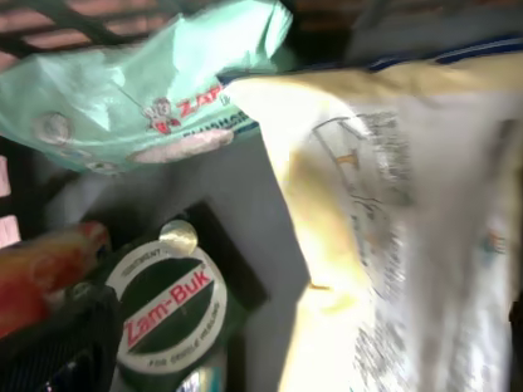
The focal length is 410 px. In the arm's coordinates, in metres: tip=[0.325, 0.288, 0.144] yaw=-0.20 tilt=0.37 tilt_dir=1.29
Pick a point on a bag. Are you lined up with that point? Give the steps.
Bag: pixel (391, 329)
Where the gripper would land: (303, 211)
Gap right in the image ≈ 0.039 m
Gap up in the image ≈ -0.045 m
Image right, in the arm's axes = (cos(yaw), sin(yaw)) = (cos(-0.20), sin(-0.20)) = (0.980, -0.199)
Image up, in the arm's axes = (-sin(yaw), cos(yaw)) = (0.199, 0.980)
Move = gap right × image right + gap up × image up = 0.039 × (0.980, -0.199) + (-0.045) × (0.199, 0.980) = (0.029, -0.052) m
Goal = tip + move = (0.325, 0.288) + (0.029, -0.052) = (0.354, 0.236) m
Length of the move = √(0.029² + (-0.052)²) = 0.060 m
Lined up (within 0.02 m)? 0.060 ≥ 0.02, so no
